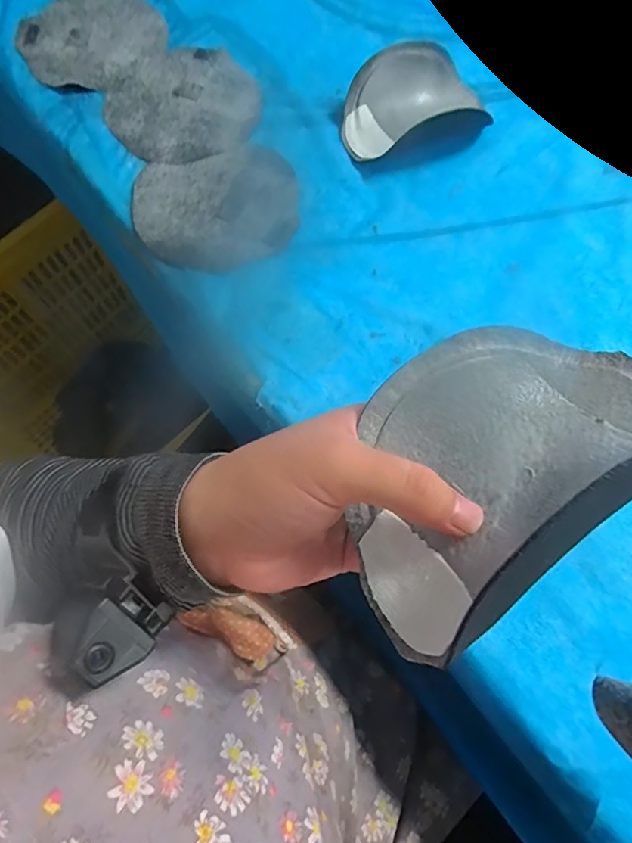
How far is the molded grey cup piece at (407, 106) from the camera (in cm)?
48.0
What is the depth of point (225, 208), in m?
0.454
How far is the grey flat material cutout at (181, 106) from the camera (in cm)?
50.0
